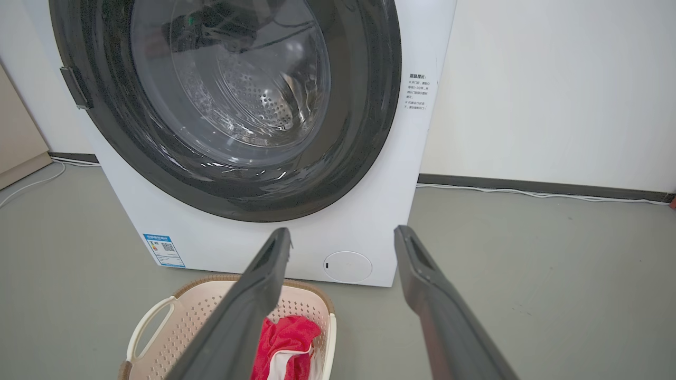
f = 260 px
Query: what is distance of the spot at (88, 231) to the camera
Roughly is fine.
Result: It's about 0.83 meters away.
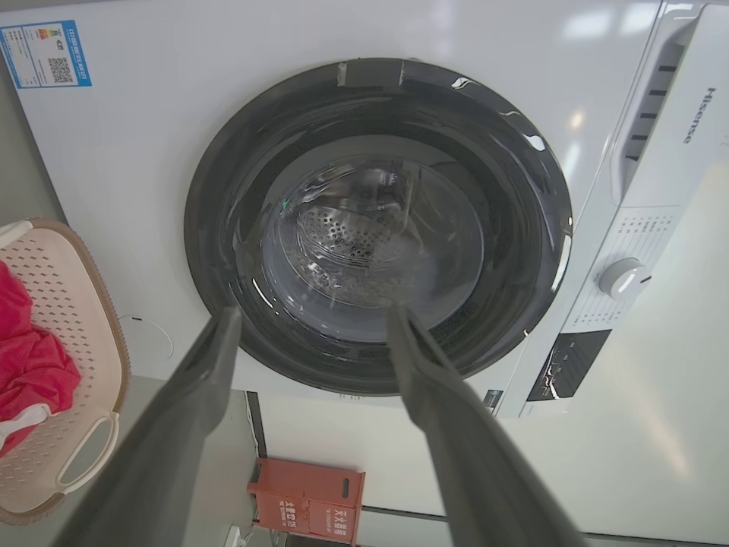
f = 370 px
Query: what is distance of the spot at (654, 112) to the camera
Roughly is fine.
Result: It's about 0.43 meters away.
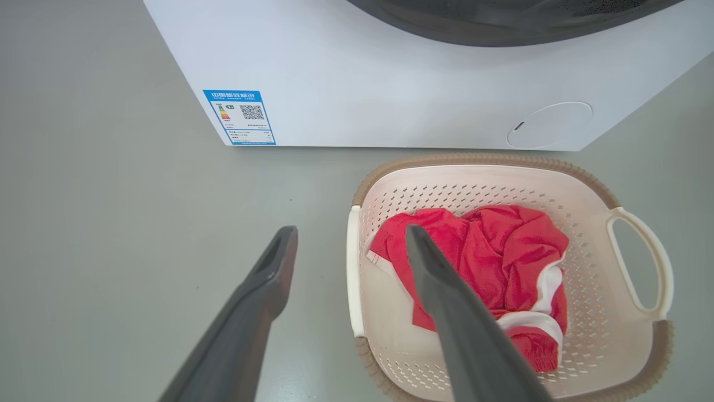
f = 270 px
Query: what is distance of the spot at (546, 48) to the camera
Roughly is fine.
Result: It's about 0.29 meters away.
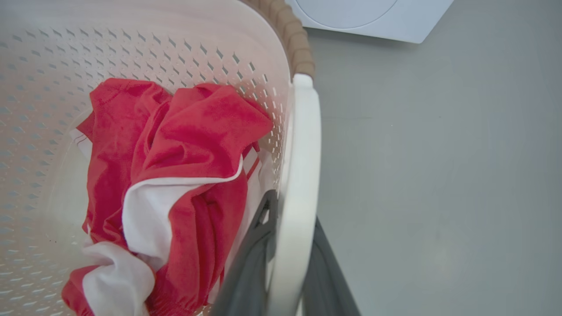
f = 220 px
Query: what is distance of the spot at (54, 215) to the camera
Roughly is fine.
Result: It's about 0.21 meters away.
